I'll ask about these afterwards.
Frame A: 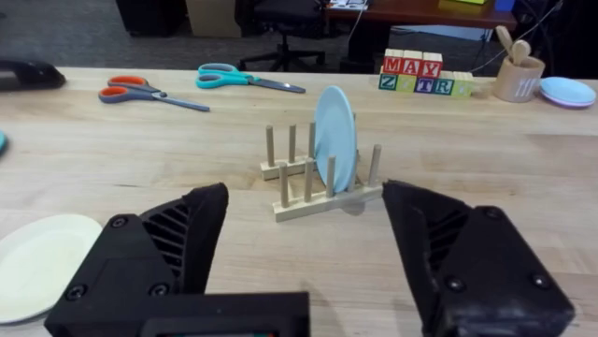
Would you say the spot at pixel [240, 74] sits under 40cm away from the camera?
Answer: no
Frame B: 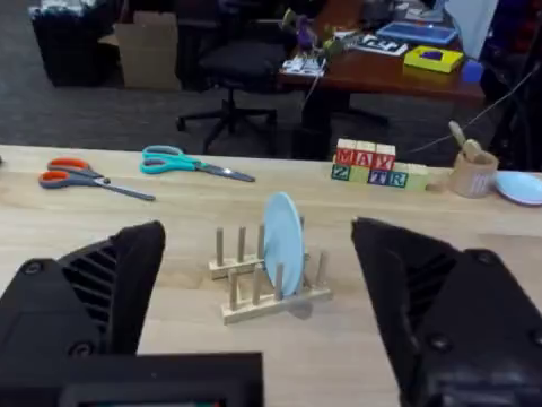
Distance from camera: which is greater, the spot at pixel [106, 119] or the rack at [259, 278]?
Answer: It's the spot at pixel [106, 119].
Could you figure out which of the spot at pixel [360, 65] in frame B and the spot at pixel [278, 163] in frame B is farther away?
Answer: The spot at pixel [360, 65] in frame B, it's more distant.
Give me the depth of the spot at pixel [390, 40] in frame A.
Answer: Estimated at 305.3cm.
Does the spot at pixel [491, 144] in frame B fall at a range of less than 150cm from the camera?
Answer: no
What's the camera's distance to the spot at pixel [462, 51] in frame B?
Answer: Maybe 164.0cm.
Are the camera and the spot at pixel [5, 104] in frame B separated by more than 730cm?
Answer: no
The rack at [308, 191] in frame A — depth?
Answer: 36.3cm from the camera.
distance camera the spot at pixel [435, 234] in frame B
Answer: It's roughly 59.0cm from the lens.
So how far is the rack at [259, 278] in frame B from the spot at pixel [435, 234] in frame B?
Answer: Best guess: 28.7cm.
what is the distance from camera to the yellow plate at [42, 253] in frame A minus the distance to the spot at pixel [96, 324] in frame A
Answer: Approximately 24.1cm.
